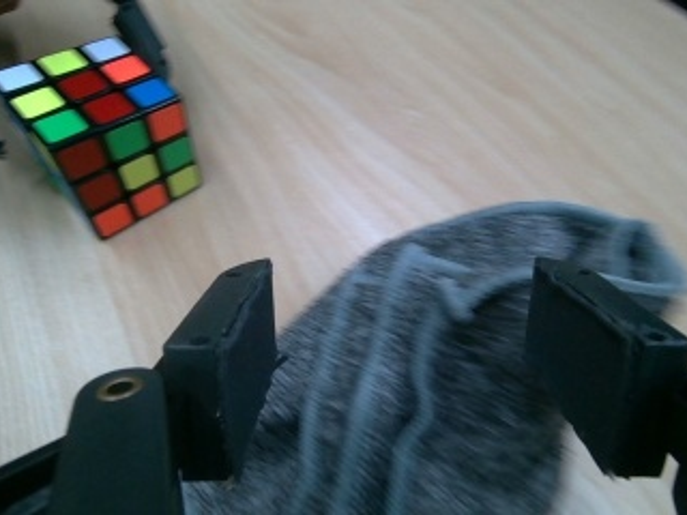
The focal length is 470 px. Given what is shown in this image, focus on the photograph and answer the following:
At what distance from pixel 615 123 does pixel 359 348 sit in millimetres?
256

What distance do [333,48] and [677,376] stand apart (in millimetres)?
314

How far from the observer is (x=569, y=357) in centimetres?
8.2

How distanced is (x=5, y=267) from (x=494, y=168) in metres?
0.253

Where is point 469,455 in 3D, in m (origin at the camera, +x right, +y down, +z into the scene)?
(0.044, 0.070, 0.162)

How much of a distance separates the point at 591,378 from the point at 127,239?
20.7 centimetres

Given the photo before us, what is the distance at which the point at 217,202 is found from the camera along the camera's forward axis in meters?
0.240

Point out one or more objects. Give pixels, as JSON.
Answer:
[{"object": "grey knitted cloth", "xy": [445, 376]}]

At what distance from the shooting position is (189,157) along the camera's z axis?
22.4cm

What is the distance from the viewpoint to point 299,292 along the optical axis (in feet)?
0.706

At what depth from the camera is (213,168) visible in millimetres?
253

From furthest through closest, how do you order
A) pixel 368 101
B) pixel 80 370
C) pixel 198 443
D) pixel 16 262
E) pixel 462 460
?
pixel 368 101 > pixel 16 262 > pixel 80 370 > pixel 462 460 > pixel 198 443

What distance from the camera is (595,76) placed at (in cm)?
34.0

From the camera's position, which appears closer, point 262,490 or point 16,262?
point 262,490

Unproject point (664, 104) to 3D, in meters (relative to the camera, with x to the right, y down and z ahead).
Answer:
(0.235, -0.112, 0.329)

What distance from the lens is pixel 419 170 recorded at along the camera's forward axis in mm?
266

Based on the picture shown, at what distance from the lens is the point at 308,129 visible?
0.276 metres

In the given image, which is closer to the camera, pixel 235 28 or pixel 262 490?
pixel 262 490
